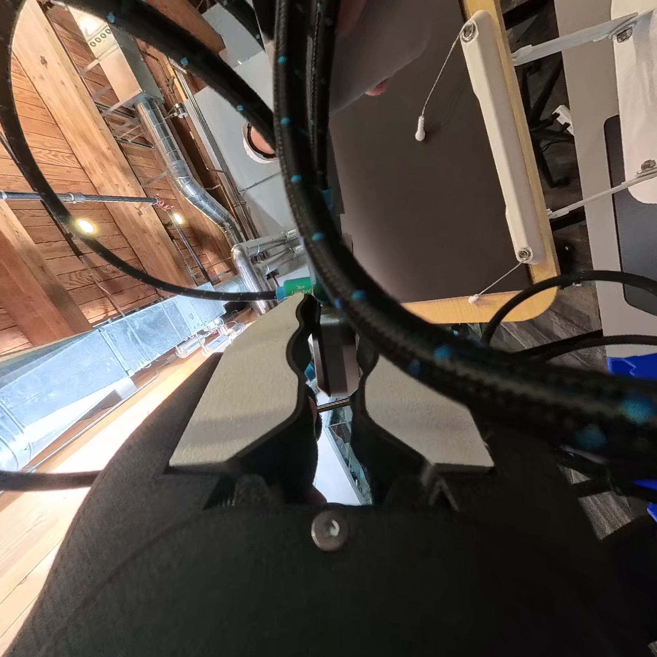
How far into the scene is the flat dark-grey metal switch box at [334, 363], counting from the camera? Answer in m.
It's roughly 0.12 metres from the lens.
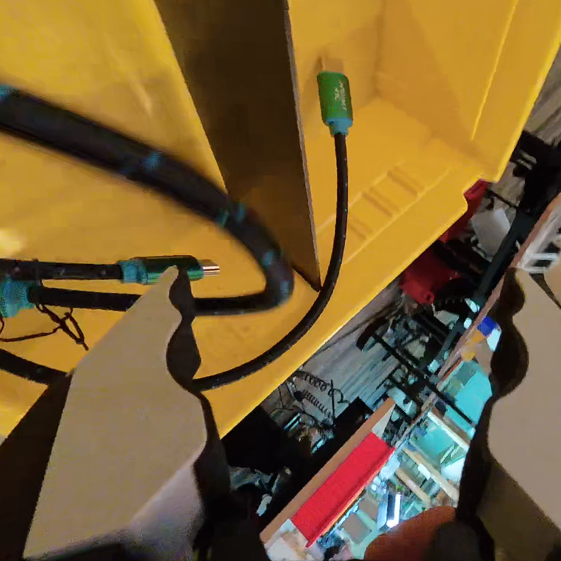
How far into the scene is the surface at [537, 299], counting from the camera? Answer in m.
It's roughly 0.10 metres from the lens.
